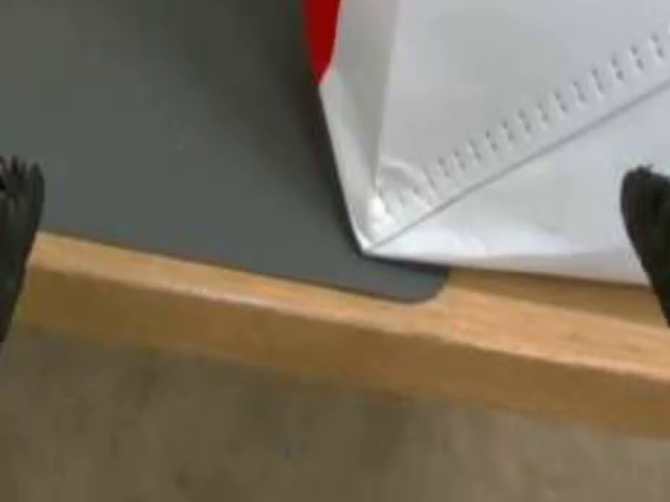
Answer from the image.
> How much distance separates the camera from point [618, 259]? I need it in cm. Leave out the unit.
21.2
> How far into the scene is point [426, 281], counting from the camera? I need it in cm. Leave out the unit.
22.0
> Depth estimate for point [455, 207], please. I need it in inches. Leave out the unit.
8.3
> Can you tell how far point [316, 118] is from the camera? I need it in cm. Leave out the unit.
26.0
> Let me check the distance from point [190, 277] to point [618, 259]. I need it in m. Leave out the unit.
0.126
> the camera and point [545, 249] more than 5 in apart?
yes
